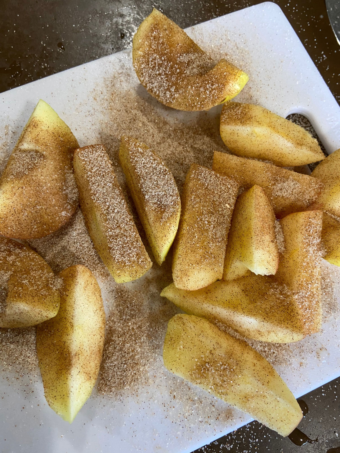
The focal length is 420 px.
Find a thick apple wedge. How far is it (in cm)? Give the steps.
Location: (72, 344)
Opposite edges: (62, 417), (83, 266)
Size in the image = √((83 − 62)² + (417 − 266)²) = 152 px
True size ≈ 7.0 cm
Depth = focal length × true size / size in the image = 420 × 7.0 / 152 = 19.3 cm
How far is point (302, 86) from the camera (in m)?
0.241
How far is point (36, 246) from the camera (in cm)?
21.3
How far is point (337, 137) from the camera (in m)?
0.241
